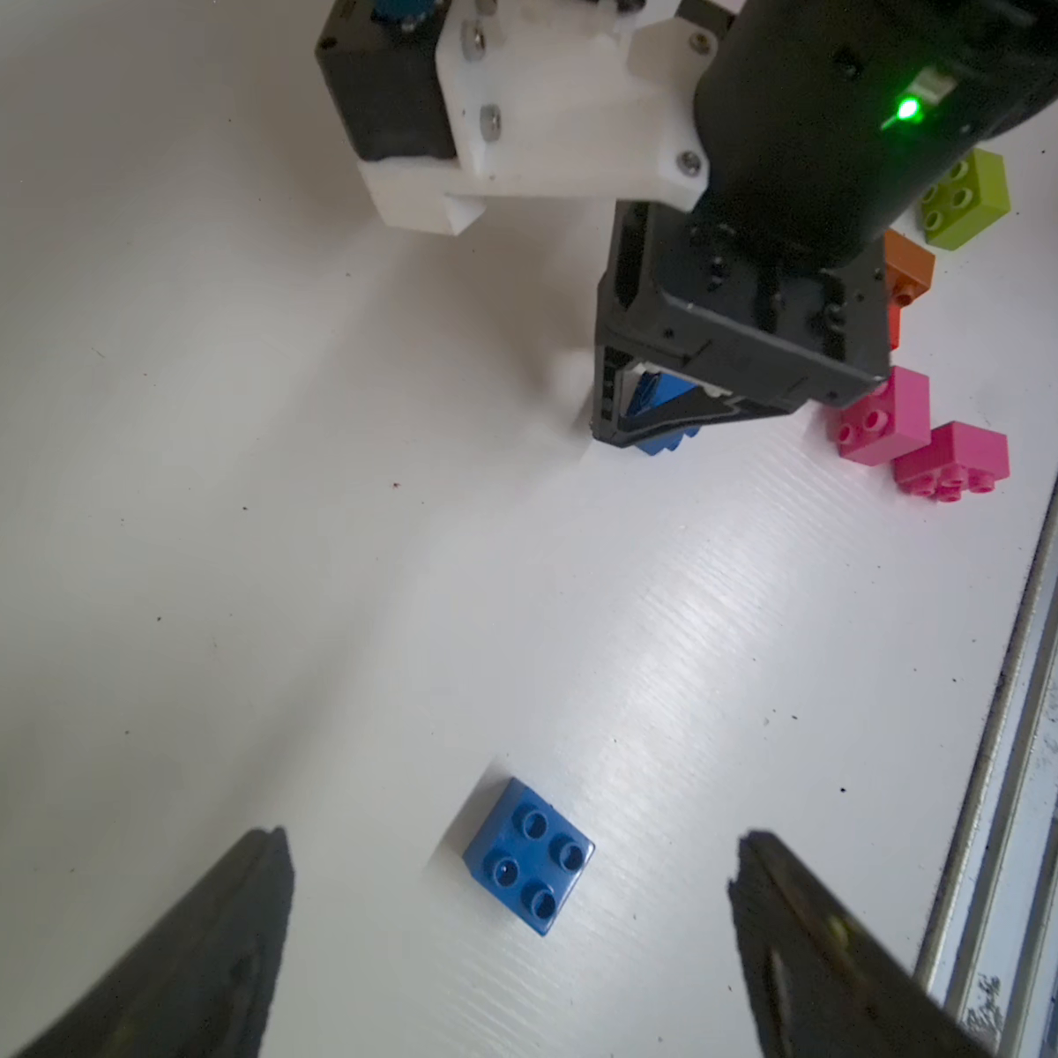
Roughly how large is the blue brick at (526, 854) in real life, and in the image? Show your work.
Physical size ≈ 3.6 cm
Edges: (485, 821), (571, 891)
Size in pixels = √((571 - 485)² + (891 - 821)²) = 111 px
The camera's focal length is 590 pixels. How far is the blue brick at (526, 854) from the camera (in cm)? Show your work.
Distance from the camera = focal length · physical size / size in pixels = 590 · 3.6 / 111 = 19.1 cm
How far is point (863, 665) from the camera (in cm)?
26.4
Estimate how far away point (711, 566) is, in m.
0.26
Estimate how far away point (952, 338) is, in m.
0.32
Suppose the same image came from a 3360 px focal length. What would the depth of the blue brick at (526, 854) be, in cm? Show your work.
Distance from the camera = focal length · physical size / size in pixels = 3360 · 3.6 / 111 = 109.0 cm
